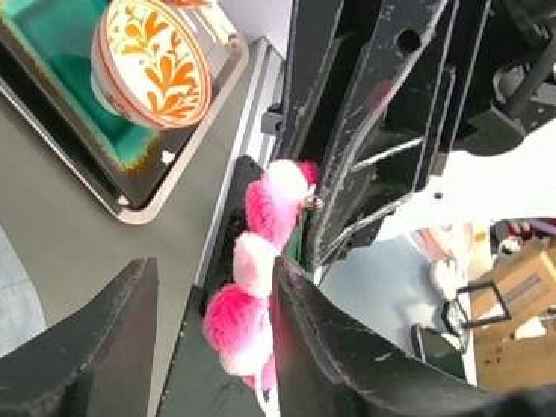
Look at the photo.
Would cropping away the left half of the photo leave the part of the teal dish seen at (40, 26) in it?
no
After a left-right mirror of this image, would the part of the teal dish seen at (40, 26) sit in the left or right half?
right
